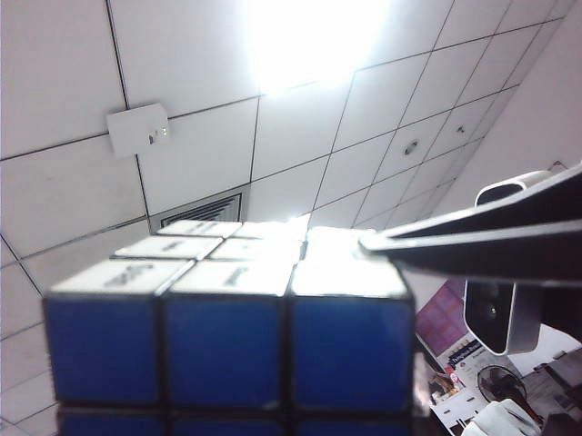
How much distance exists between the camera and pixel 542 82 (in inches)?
121.85

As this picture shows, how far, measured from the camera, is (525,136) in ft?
10.725

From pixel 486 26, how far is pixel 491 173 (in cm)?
149.1

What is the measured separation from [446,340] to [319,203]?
2445 millimetres

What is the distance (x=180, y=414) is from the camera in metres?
0.070

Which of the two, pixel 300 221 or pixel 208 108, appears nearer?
pixel 208 108

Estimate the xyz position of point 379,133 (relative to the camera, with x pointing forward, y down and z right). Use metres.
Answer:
(2.567, -0.514, 0.517)

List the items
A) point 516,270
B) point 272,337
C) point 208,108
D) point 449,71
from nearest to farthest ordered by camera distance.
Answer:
1. point 272,337
2. point 516,270
3. point 208,108
4. point 449,71

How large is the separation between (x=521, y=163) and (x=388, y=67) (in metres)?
1.816

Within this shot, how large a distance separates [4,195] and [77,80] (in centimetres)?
51.3

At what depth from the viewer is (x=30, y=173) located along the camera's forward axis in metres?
1.452

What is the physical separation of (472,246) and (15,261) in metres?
1.999

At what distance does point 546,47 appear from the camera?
302.0 cm

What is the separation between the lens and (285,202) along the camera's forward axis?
2.534 meters

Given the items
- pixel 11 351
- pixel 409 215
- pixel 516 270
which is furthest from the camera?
pixel 409 215

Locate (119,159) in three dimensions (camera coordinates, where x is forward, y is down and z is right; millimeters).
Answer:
(1617, -223, -688)

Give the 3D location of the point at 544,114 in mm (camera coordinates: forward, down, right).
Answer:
(3131, -768, 1868)

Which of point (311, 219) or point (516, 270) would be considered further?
point (311, 219)

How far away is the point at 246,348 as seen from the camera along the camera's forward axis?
2.69 inches

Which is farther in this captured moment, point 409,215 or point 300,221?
point 409,215

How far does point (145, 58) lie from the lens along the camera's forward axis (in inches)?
54.73

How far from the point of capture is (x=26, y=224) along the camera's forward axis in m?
1.600

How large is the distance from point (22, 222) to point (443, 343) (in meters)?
3.955
